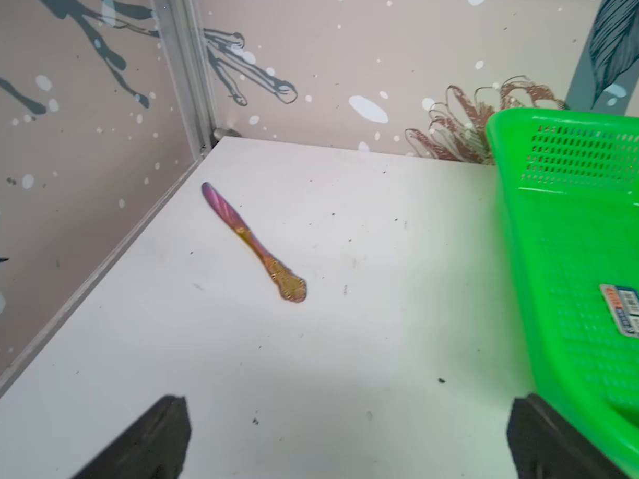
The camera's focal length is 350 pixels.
Query: What's the depth to the small sticker seen at column 629, row 312? Reply in plain English.
Result: Measured from the camera, the small sticker seen at column 629, row 312 is 32.4 centimeters away.
Query: Could you tell me how far to the left or right the small sticker seen at column 629, row 312 is from the fingers? Reply in plain English.
Result: The off-center distance of the small sticker seen at column 629, row 312 from the gripper centerline is 25.8 centimeters to the right.
